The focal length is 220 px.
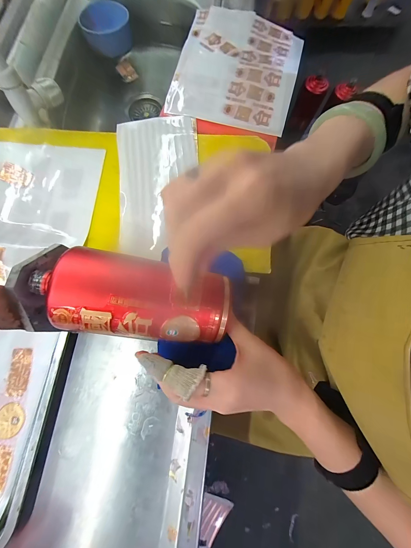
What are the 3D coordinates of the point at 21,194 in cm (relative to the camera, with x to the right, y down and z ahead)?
(-30.8, -13.4, 37.8)

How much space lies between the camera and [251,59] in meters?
0.436

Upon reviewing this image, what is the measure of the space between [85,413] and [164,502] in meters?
0.145

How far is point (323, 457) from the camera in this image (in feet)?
0.778

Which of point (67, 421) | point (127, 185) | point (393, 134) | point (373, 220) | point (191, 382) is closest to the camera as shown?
point (191, 382)

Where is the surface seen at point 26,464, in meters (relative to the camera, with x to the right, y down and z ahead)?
(-0.216, 0.230, 0.280)

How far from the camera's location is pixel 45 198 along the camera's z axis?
37.7cm

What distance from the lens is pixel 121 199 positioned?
36.6 centimetres

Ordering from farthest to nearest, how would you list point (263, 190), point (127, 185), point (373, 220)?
point (127, 185) > point (373, 220) > point (263, 190)

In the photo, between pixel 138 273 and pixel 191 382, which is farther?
pixel 138 273

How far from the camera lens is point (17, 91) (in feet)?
1.151

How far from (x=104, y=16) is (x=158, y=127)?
385mm

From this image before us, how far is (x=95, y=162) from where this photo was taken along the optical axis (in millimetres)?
379

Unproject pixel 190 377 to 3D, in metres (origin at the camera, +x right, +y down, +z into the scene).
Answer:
(-0.013, 0.090, 0.197)

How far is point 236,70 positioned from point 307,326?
0.488 metres

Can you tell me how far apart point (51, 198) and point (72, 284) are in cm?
25.3

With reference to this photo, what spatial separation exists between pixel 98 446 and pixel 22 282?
0.226 meters

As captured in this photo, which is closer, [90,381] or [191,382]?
[191,382]

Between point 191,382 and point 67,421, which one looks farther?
point 67,421

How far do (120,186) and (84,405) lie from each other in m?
0.327

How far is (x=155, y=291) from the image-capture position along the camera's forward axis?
0.220m

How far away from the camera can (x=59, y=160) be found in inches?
15.15

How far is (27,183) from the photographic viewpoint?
0.382 meters
